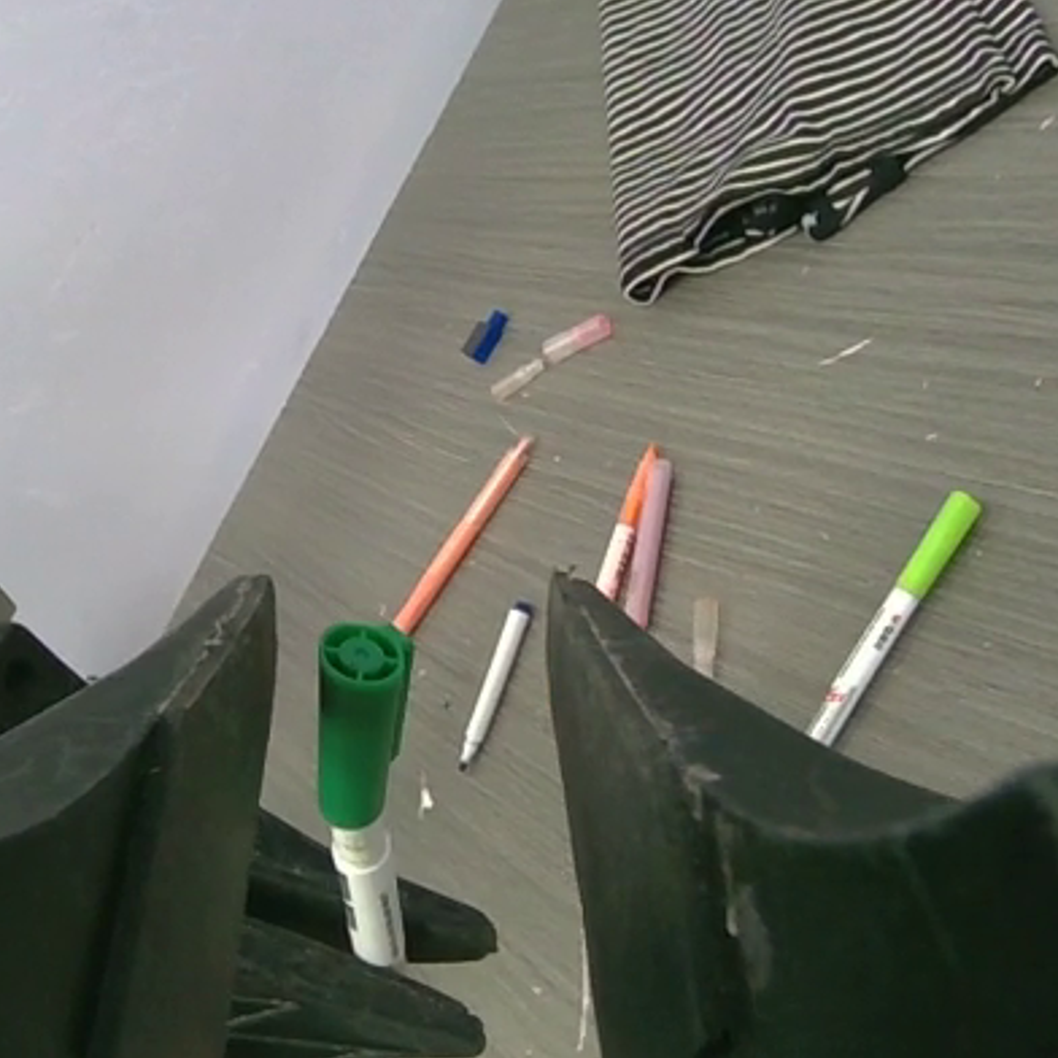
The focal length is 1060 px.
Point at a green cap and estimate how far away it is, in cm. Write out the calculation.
Position in the image: (363, 657)
Opposite edges: (319, 726), (403, 726)
Apparent size = 403 - 319 = 84 px
Physical size ≈ 1.2 cm
Distance from the camera = focal length × physical size / apparent size = 1060 × 1.2 / 84 = 15.1 cm
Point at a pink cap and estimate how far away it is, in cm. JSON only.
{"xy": [589, 330], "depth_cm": 57.7}
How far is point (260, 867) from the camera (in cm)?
20.9
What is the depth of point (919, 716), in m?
0.378
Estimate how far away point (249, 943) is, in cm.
19.8
